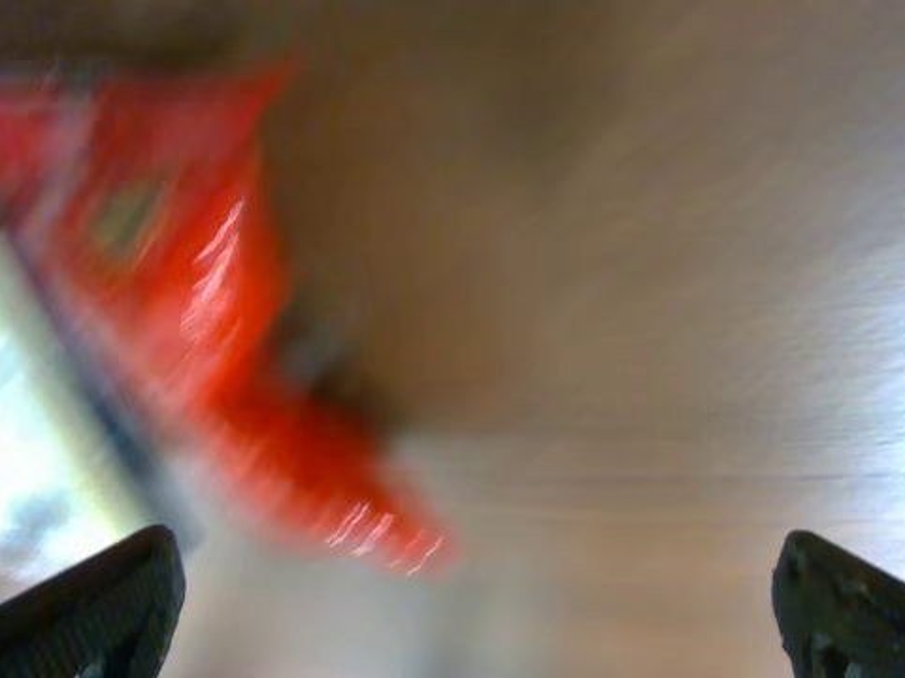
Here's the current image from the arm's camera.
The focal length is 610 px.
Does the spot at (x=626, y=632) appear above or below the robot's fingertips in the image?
below
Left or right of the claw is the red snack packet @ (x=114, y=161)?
left
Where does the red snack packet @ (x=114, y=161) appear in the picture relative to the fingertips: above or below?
above
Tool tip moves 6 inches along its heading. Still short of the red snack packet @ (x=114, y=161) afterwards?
no
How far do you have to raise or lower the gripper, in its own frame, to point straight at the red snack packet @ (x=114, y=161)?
1.9 inches up
